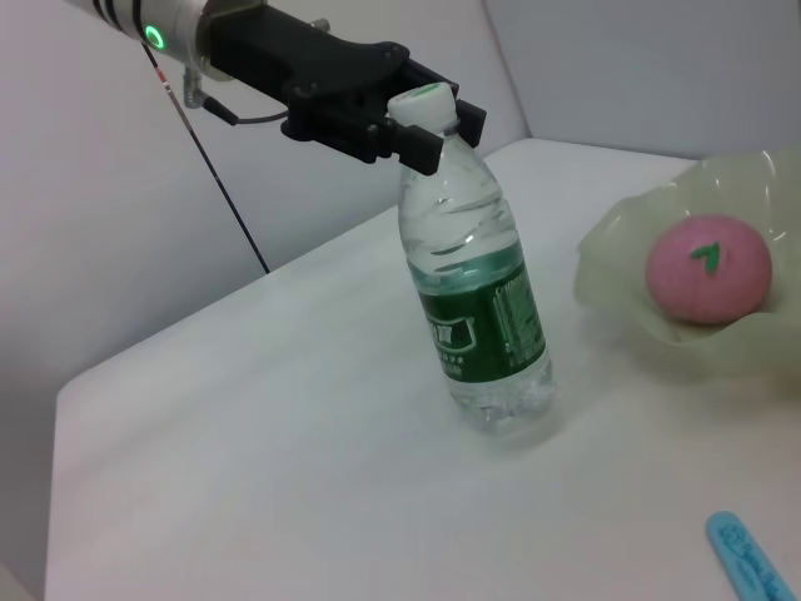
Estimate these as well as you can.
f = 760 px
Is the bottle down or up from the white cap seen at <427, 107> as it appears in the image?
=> Down
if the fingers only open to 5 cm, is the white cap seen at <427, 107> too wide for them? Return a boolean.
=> False
